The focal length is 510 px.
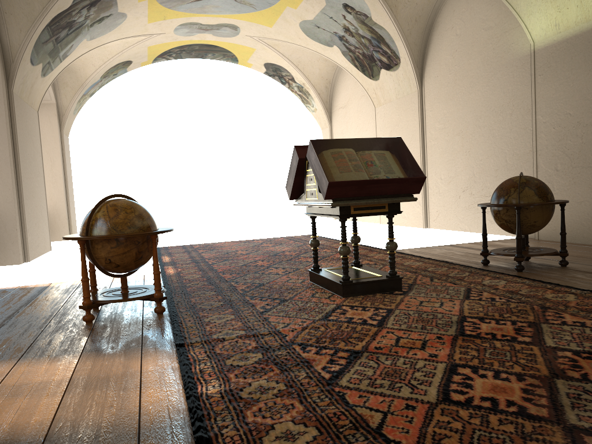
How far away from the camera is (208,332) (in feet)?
16.3

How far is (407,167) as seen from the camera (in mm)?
6204

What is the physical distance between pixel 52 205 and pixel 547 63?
17.3 m

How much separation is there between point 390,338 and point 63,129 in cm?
1901

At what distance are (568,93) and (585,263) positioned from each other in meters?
4.05

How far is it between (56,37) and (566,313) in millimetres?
13764

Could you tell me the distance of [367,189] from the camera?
19.8 ft

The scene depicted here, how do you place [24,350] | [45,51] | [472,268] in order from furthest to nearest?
1. [45,51]
2. [472,268]
3. [24,350]

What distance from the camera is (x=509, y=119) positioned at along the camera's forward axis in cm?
1189

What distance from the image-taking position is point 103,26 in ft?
50.5

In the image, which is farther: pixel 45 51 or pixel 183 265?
pixel 45 51

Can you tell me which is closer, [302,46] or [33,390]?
[33,390]

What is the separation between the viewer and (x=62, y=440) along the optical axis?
9.63 feet

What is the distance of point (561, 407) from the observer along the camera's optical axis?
2.92 meters

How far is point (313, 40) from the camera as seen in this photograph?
18.0 metres

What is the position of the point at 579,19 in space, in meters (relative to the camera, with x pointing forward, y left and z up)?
(9.69, -5.36, 4.01)

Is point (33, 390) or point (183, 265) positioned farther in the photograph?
point (183, 265)

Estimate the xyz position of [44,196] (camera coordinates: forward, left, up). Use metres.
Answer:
(15.31, 7.52, 1.07)

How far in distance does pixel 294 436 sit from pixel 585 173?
9.29 metres

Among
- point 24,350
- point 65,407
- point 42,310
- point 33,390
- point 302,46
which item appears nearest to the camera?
point 65,407

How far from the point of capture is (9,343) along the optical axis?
5112 mm

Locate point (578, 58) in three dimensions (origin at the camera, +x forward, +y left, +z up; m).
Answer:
(9.81, -5.40, 3.32)

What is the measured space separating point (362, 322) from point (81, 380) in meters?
2.56
